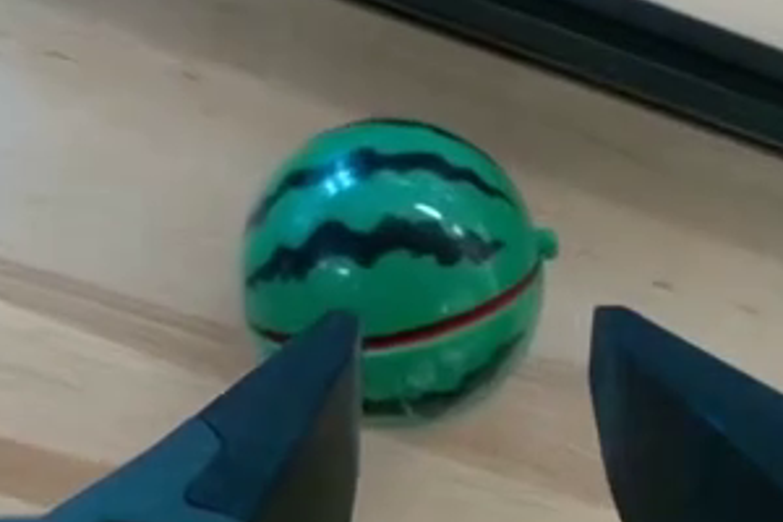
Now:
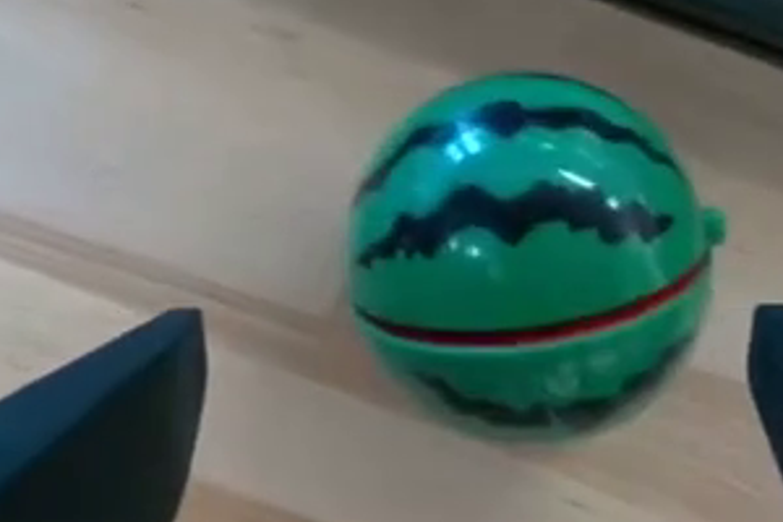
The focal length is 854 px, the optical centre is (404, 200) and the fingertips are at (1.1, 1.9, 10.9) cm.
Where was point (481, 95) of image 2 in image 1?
[346, 141]
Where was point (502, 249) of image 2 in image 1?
[360, 272]
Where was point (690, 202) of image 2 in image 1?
[523, 226]
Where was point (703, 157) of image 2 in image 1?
[559, 178]
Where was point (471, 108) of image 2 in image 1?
[337, 154]
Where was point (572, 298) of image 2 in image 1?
[421, 309]
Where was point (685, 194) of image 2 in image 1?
[519, 220]
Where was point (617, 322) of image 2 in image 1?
[459, 327]
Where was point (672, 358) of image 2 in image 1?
[505, 356]
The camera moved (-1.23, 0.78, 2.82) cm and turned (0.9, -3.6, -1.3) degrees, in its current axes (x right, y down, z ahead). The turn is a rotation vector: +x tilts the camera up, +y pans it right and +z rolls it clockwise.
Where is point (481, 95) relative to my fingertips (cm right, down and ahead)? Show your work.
Match in image 1: (346, 141)
Lens distortion: small
Corrected for the turn = (346, 141) rotated by (-0.9, 3.6, 1.3) degrees = (401, 154)
Disparity in x = 401 − 481 = -80 px
Pixels from centre = 401 − 404 = -3 px
Depth = (focal length × move right − pixels from centre × move ahead) / disparity = (854 × (-1.23) − (-3) × 2.82) / (-80) = (-1050.42 − (-8.46)) / (-80) = -1041.96 / (-80) = 13.0 cm
Right of the camera = (x − centre x) × depth / focal length = (481 − 404) × 13.0 / 854 = 1.2 cm
Down from the camera = (y − centre y) × depth / focal length = (95 − 200) × 13.0 / 854 = -1.6 cm
From the fingertips = (right, down, depth) − fingertips = (1.2, -1.6, 13.0) − (1.1, 1.9, 10.9) = (0.1, -3.5, 2.1) cm
If I closed now, would that point be between the fingertips? no
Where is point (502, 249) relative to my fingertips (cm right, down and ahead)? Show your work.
Match in image 1: (360, 272)
Lens distortion: small
Corrected for the turn = (360, 272) rotated by (-0.9, 3.6, 1.3) degrees = (412, 285)
Disparity in x = 412 − 502 = -90 px
Pixels from centre = 412 − 404 = 8 px
Depth = (focal length × move right − pixels from centre × move ahead) / disparity = (854 × (-1.23) − 8 × 2.82) / (-90) = (-1050.42 − 22.56) / (-90) = -1072.98 / (-90) = 11.9 cm
Right of the camera = (x − centre x) × depth / focal length = (502 − 404) × 11.9 / 854 = 1.4 cm
Down from the camera = (y − centre y) × depth / focal length = (249 − 200) × 11.9 / 854 = 0.7 cm
From the fingertips = (right, down, depth) − fingertips = (1.4, 0.7, 11.9) − (1.1, 1.9, 10.9) = (0.3, -1.2, 1.0) cm
If I closed now, would that point be between the fingertips? maybe
